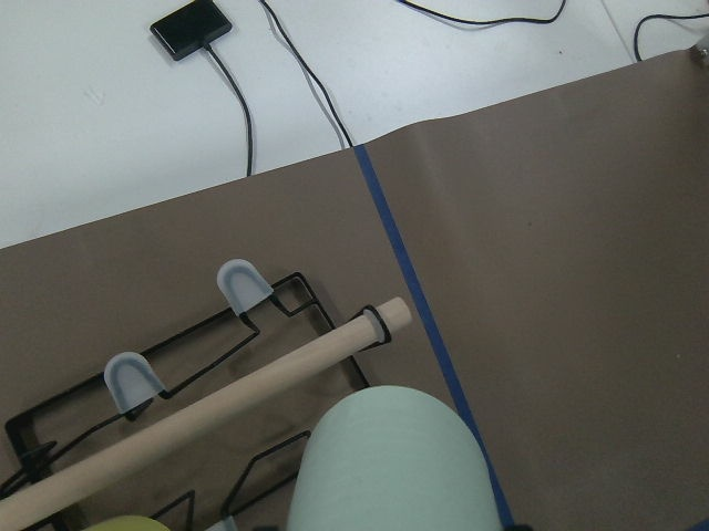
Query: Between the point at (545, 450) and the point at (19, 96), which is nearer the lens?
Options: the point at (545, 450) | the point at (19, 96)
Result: the point at (545, 450)
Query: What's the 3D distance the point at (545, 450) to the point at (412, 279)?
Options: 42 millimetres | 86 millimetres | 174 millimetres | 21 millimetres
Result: 174 millimetres
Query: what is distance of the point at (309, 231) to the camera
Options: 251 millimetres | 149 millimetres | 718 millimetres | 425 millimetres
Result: 425 millimetres
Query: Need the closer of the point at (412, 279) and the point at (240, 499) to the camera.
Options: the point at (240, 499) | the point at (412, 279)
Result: the point at (240, 499)
